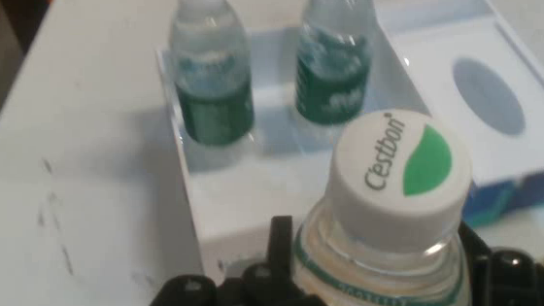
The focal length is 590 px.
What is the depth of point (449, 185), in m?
0.139
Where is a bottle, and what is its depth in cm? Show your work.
Position in the image: (209, 46)
Opposite edges: (171, 56), (249, 49)
Apparent span = √((249 − 171)² + (56 − 49)²) = 78 px
True span ≈ 5.6 cm
Depth = focal length × true span ÷ apparent span = 590 × 5.6 ÷ 78 = 42.4 cm
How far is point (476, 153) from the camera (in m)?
0.420
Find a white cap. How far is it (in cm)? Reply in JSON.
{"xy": [398, 185], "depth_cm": 13.8}
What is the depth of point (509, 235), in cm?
45.9
